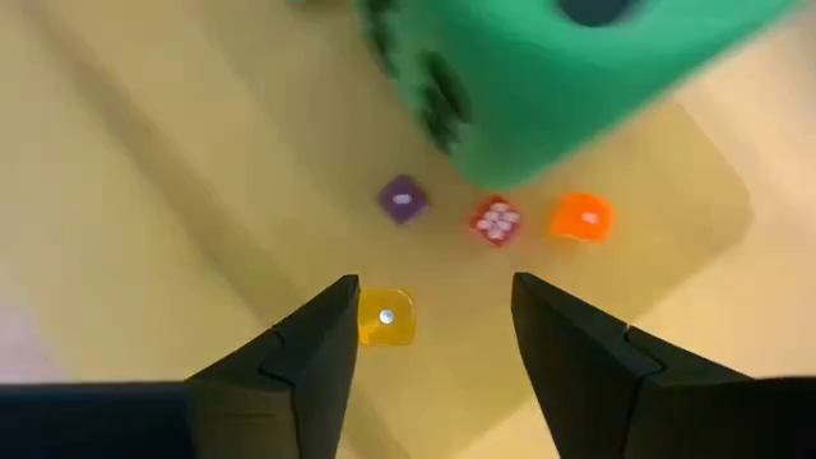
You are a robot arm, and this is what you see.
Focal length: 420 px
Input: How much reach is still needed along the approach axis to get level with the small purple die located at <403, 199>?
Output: 1.7 in
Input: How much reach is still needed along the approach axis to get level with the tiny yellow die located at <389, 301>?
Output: 1.3 in
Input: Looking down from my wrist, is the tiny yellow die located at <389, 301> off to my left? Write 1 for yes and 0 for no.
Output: 1
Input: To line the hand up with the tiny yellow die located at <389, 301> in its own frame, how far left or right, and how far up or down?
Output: 0.7 in to the left; 0.8 in down
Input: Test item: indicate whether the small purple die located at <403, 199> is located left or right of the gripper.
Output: Left
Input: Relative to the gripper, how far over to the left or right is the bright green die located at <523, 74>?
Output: 0.4 in to the right
